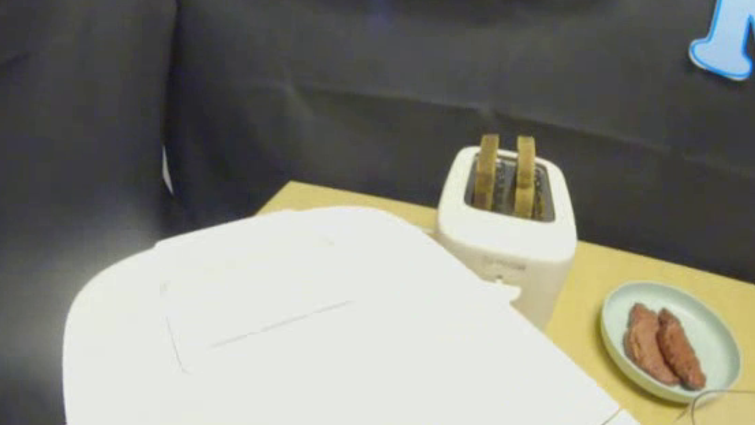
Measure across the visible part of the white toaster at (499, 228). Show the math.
Actual size ≈ 14.2 cm
Edges: (438, 205), (573, 256)
Size in the image = √((573 - 438)² + (256 - 205)²) = 144 px
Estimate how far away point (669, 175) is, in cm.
64.4
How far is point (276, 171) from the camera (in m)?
0.823
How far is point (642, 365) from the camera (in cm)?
46.3
